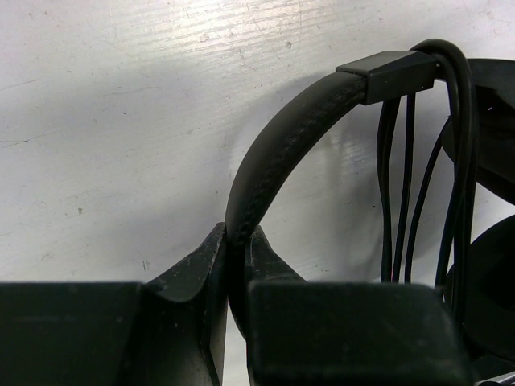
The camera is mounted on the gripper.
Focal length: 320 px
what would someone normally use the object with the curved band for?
it looks like a headset, which you wear on your head to listen to audio.
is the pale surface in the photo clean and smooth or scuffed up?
scuffed and marked
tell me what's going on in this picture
a black gripper is at the curved band of what looks like a black headset, over a pale, scuffed surface.
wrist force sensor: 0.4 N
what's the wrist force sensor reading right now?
the wrist force sensor reads 0.4 N.
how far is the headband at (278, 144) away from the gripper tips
About 5.8 cm.
